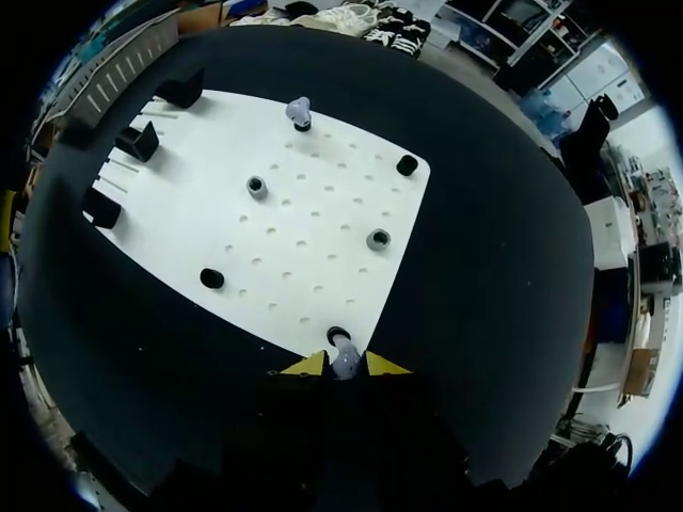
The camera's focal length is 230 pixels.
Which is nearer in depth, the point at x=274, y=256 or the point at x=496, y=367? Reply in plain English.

Of the point at x=274, y=256 and the point at x=496, y=367, the lower depth value goes to the point at x=274, y=256.

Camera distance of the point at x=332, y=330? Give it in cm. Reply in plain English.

The point at x=332, y=330 has a depth from the camera of 12.0 cm.

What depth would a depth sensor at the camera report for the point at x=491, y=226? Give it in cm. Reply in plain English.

The range from the camera to the point at x=491, y=226 is 16.5 cm.

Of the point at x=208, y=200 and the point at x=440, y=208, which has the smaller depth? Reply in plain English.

From the camera's viewpoint, the closer of the point at x=208, y=200 and the point at x=440, y=208 is the point at x=208, y=200.

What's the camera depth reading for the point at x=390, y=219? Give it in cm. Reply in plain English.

The point at x=390, y=219 is at a depth of 14.0 cm.

